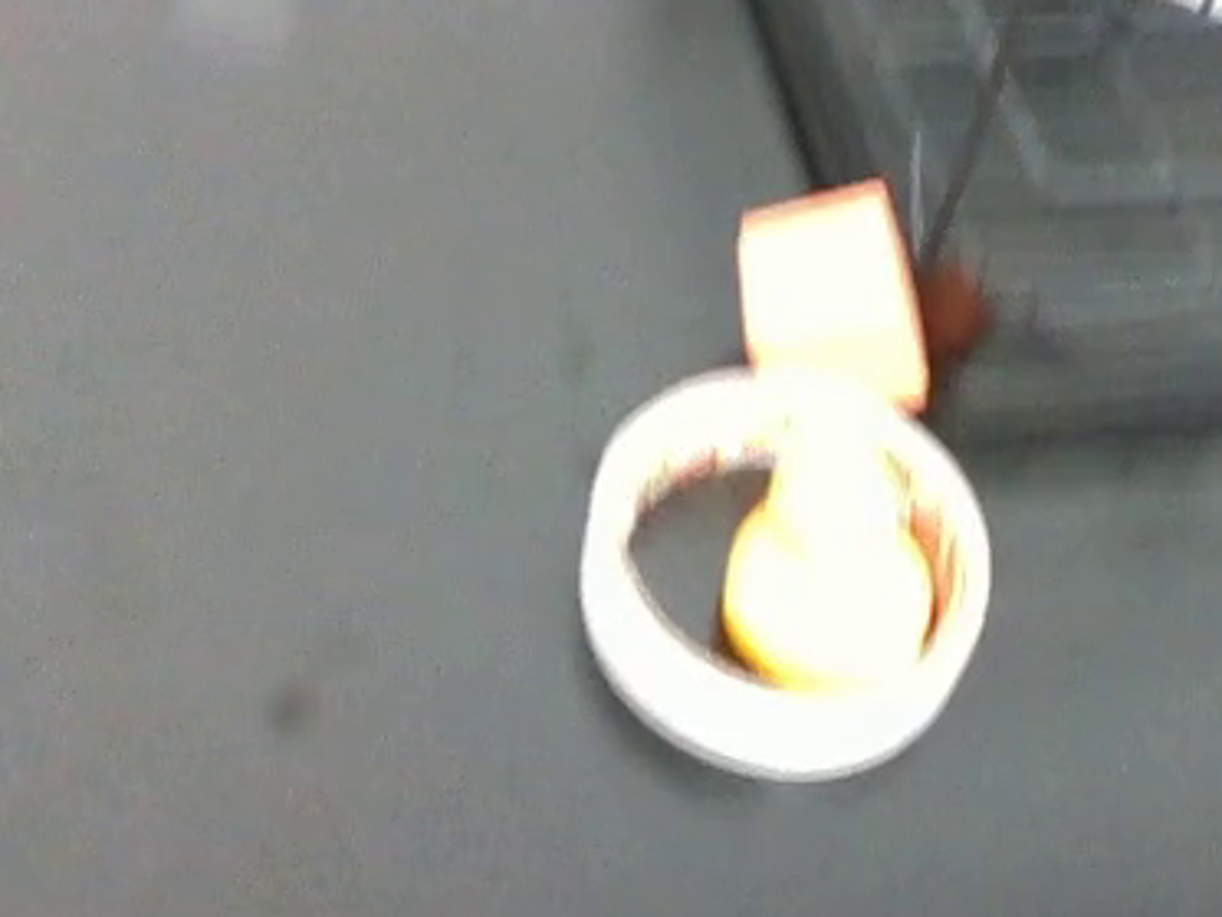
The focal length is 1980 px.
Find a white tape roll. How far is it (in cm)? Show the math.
Location: (724, 422)
Endpoints: (587, 546), (986, 609)
Apparent span = sqrt((986 - 587)^2 + (609 - 546)^2) = 404 px
Physical span ≈ 9.3 cm
Depth = focal length * physical span / apparent span = 1980 * 9.3 / 404 = 45.6 cm
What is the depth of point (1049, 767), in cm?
45.8
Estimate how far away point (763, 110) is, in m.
0.580
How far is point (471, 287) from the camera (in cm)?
50.9
